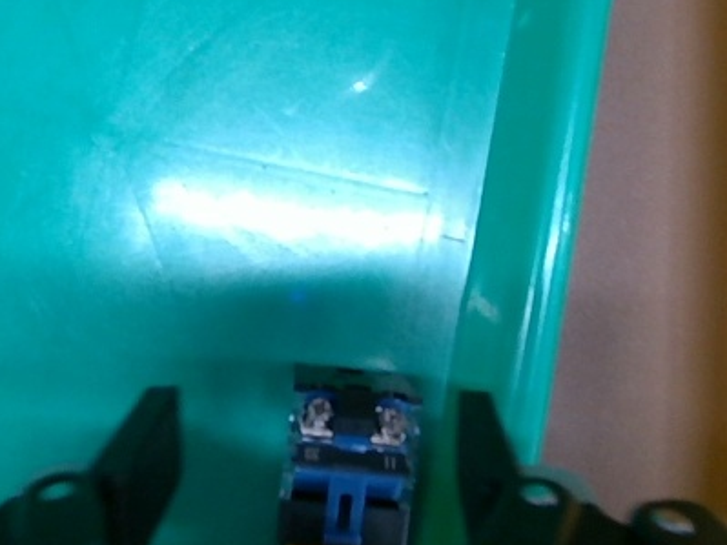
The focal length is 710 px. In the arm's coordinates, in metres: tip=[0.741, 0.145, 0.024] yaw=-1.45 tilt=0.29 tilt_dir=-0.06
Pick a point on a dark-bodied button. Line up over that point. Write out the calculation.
Dark-bodied button: at (348, 494)
Where the gripper would land: (322, 425)
Offset right in the picture ≈ 0.006 m
Offset up in the picture ≈ -0.014 m
Picture right, in the arm's axes = (cos(yaw), sin(yaw)) = (cos(-1.45), sin(-1.45)) = (0.121, -0.993)
Picture up, in the arm's axes = (-sin(yaw), cos(yaw)) = (0.993, 0.121)
Move = offset right × picture right + offset up × picture up = 0.006 × (0.121, -0.993) + (-0.014) × (0.993, 0.121) = (-0.013, -0.008) m
Goal = tip + move = (0.741, 0.145) + (-0.013, -0.008) = (0.728, 0.137) m
Length of the move = √((-0.013)² + (-0.008)²) = 0.015 m
Lined up to begin with (within 0.02 m)? 0.015 < 0.02, so yes
